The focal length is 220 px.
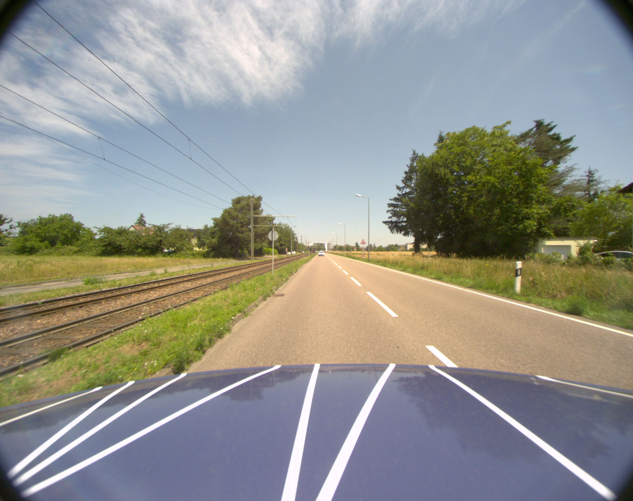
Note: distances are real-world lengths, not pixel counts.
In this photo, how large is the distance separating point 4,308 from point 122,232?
54048mm

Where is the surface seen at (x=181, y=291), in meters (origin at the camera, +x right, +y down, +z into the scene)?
(-6.74, 1.88, 10.95)

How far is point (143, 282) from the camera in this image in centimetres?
1310

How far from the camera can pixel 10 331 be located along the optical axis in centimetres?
550

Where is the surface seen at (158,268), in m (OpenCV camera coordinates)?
(-16.97, 1.63, 23.73)

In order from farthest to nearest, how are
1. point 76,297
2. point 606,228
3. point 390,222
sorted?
point 390,222
point 606,228
point 76,297

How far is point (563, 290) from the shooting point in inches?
261

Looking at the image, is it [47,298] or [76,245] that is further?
[76,245]

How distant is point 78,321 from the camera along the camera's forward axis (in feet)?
20.6

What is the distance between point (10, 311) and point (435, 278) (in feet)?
53.9

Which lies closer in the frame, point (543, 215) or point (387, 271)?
point (387, 271)

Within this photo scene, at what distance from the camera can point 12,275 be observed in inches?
527

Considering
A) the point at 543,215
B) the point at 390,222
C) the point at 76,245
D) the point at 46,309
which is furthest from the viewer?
the point at 76,245

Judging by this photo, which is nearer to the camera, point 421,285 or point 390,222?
point 421,285

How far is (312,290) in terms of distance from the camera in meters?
9.59

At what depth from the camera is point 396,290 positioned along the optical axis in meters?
8.95

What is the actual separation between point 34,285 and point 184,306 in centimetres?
1381

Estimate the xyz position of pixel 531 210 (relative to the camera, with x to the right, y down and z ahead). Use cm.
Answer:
(1933, -384, 2007)

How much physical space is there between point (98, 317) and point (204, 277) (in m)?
10.5

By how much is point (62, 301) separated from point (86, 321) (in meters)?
4.45

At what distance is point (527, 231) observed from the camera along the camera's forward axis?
19378 mm

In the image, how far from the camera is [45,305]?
826 cm

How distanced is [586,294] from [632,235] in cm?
1995
